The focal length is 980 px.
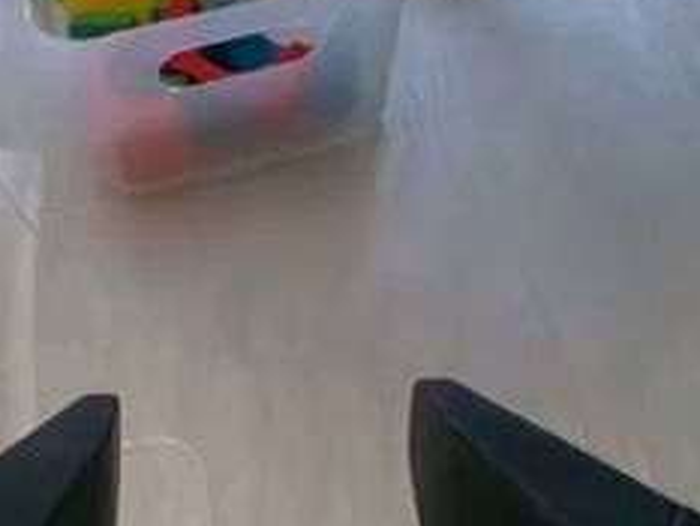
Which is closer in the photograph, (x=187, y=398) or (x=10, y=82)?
(x=187, y=398)

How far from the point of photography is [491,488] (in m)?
0.087

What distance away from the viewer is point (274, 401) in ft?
1.051

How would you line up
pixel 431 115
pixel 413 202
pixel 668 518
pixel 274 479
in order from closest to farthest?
1. pixel 668 518
2. pixel 274 479
3. pixel 413 202
4. pixel 431 115

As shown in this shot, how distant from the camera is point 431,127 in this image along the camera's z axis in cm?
40.7

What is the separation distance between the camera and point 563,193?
1.253 ft

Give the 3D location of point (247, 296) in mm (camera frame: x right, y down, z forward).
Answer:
(-38, 12, 350)

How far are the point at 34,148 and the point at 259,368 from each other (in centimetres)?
15.4

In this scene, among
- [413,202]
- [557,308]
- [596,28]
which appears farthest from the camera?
[596,28]

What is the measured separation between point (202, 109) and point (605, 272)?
152 millimetres

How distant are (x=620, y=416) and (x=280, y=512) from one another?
0.108 m

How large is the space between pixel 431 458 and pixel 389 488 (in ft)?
0.676

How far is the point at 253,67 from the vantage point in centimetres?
37.1

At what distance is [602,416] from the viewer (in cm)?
31.9

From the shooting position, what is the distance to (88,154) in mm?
400

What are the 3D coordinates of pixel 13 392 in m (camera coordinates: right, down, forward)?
(-0.116, 0.045, 0.320)

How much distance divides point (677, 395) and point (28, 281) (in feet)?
0.732

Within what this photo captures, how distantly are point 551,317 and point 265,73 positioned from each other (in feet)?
0.426

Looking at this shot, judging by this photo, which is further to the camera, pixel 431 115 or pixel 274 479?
pixel 431 115

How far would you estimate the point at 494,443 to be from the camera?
90 mm

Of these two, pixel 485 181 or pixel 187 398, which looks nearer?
pixel 187 398

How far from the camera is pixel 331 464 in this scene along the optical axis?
305 mm

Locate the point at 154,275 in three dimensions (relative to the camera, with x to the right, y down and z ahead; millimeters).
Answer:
(-73, 4, 356)
